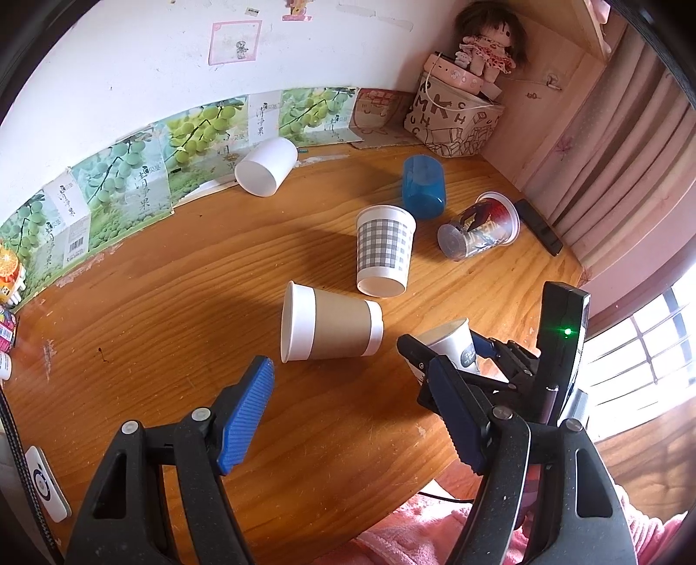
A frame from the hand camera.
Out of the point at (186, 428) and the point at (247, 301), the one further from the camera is the point at (247, 301).
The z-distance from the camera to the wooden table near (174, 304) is 9.8 inches.
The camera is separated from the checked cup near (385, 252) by 10.5 inches.
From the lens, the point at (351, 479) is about 8.0 inches away.
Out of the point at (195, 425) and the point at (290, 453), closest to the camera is the point at (195, 425).
